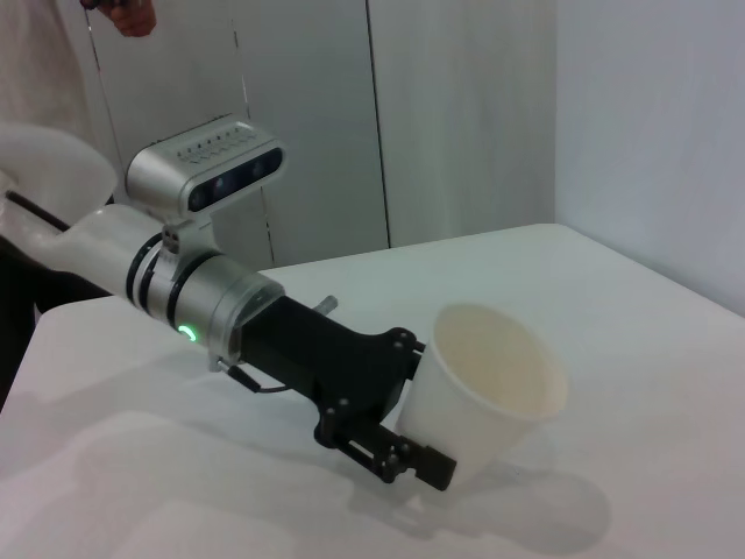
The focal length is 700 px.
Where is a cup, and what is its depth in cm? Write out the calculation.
Position in the image: (487, 383)
Edge pixels: (415, 441), (531, 332)
Span in pixels = √((531 − 415)² + (441 − 332)²) = 159 px
Real span ≈ 9.1 cm
Distance = focal length × real span / span in pixels = 700 × 9.1 / 159 = 40.1 cm
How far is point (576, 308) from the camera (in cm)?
65.9
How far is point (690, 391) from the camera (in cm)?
51.6
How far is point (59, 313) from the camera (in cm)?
71.5
